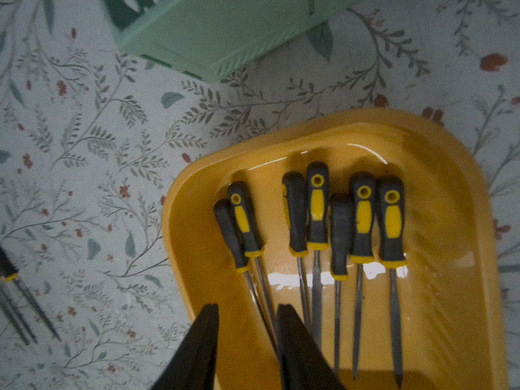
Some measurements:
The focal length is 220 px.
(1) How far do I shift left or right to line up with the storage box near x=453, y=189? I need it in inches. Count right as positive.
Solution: 3.6
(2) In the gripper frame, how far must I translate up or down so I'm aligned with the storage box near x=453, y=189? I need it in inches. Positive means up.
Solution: 1.7
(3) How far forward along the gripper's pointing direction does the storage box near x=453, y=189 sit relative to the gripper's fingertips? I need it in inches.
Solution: 1.1
